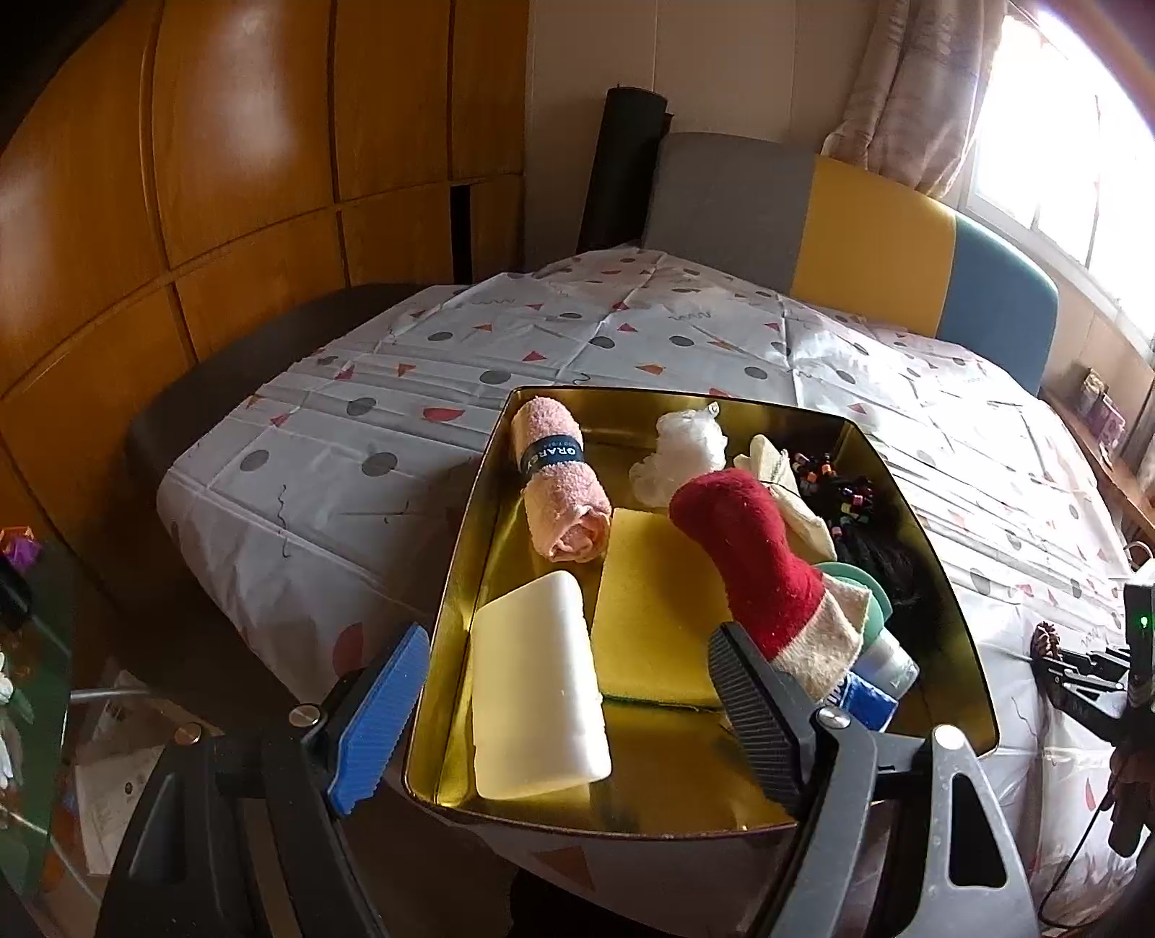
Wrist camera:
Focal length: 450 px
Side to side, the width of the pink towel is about 4.2 centimeters.
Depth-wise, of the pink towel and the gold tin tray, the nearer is the gold tin tray.
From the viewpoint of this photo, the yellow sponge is 20.7 centimeters away.
